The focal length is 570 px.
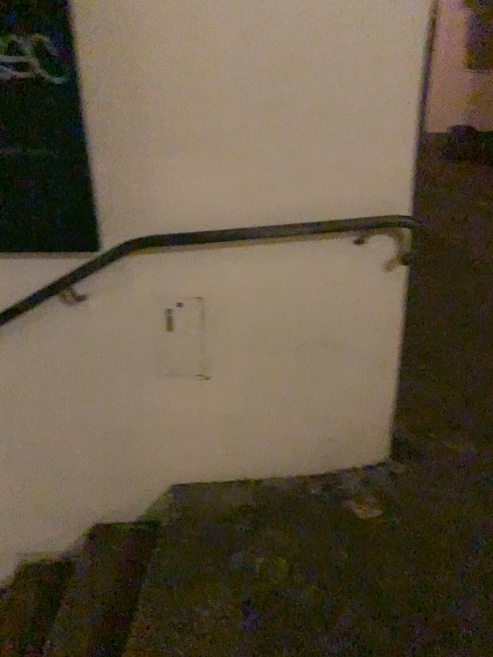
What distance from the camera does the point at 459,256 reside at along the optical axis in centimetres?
386

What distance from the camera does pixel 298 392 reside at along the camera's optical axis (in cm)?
183

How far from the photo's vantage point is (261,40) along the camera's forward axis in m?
1.38

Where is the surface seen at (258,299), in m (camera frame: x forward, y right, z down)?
(1.69, 0.04, -0.09)

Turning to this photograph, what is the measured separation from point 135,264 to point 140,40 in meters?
0.58

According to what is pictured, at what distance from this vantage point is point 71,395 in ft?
5.95

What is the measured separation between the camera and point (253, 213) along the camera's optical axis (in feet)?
5.21

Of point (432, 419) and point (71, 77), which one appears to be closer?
point (71, 77)

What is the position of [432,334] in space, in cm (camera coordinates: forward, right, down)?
(282, 93, 3)

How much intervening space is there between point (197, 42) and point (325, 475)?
1.38 meters

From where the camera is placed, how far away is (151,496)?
6.49 ft

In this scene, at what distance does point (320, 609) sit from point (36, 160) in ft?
4.48

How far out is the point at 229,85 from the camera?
1.43m

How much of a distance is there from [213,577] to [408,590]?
0.53 meters

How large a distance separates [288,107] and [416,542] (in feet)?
4.14

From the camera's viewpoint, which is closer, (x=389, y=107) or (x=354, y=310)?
(x=389, y=107)

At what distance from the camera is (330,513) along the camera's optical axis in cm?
178

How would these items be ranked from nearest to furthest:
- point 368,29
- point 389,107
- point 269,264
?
point 368,29 < point 389,107 < point 269,264

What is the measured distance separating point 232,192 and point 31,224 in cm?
55

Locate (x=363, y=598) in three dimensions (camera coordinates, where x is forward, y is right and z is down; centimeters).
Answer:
(149, 31, 71)

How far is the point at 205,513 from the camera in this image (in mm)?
1825

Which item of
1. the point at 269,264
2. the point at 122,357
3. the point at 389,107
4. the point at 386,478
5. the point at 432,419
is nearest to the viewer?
the point at 389,107

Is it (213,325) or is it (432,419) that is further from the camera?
(432,419)
